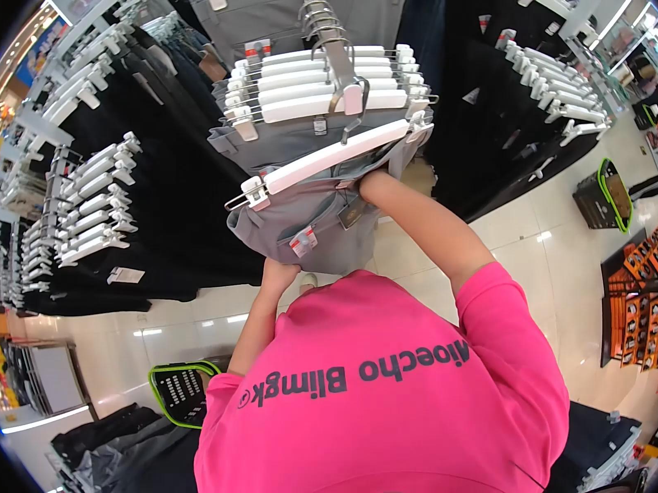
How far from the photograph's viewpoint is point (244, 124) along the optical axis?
304 mm

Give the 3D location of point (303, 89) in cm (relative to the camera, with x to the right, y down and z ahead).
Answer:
(-3.7, -21.0, 29.1)

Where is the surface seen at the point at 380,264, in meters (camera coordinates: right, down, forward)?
(0.282, 0.101, 1.375)

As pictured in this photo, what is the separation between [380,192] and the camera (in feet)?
1.309

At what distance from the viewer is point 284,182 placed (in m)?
0.272

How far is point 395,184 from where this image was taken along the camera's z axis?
1.270ft

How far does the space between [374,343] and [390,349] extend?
0.018 meters

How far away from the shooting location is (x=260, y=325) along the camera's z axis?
407 millimetres

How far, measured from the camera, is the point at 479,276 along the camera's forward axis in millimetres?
265

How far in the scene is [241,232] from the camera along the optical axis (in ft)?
0.982

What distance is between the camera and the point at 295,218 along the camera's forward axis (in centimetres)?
38.4

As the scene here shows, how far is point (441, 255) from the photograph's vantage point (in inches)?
12.65

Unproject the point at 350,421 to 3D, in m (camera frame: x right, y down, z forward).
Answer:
(0.015, 0.145, 0.172)

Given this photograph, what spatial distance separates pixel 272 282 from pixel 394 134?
0.320 metres
